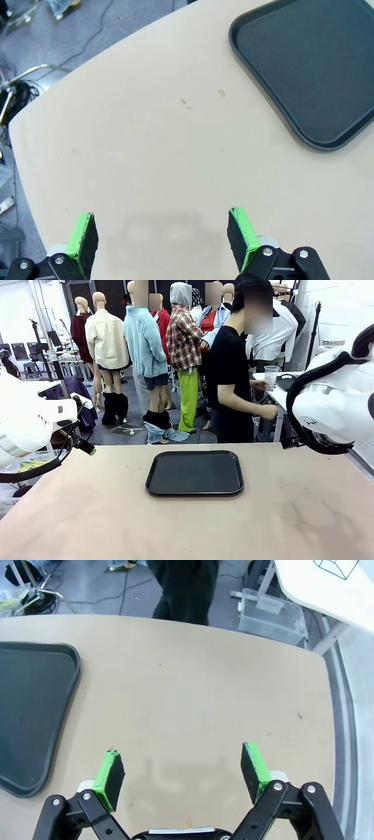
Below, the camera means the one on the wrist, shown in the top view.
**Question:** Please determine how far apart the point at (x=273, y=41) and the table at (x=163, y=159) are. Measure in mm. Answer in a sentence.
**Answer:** In the real scene, the point at (x=273, y=41) and the table at (x=163, y=159) are separated by 253 mm, point to point.

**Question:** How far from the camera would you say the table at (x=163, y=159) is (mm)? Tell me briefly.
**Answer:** The table at (x=163, y=159) is at a depth of 334 mm.

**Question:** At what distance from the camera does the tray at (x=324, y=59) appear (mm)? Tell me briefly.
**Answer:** The tray at (x=324, y=59) is at a depth of 335 mm.

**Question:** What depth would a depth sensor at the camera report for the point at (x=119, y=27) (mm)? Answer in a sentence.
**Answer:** The point at (x=119, y=27) has a depth from the camera of 1462 mm.

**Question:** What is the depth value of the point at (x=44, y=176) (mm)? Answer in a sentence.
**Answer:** The camera sees the point at (x=44, y=176) at a depth of 353 mm.

